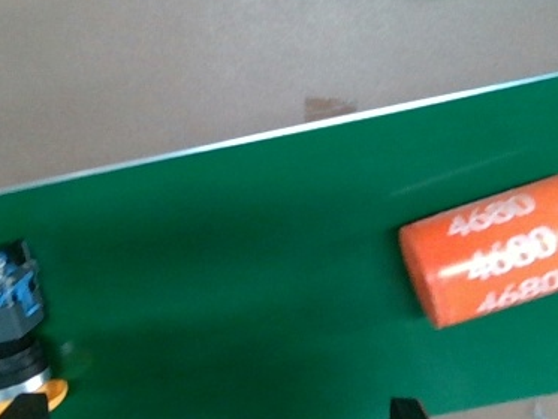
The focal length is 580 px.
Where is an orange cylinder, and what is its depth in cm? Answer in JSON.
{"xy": [530, 243], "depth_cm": 23.8}
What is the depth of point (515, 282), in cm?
23.9
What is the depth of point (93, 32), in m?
0.320
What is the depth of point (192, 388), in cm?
27.8
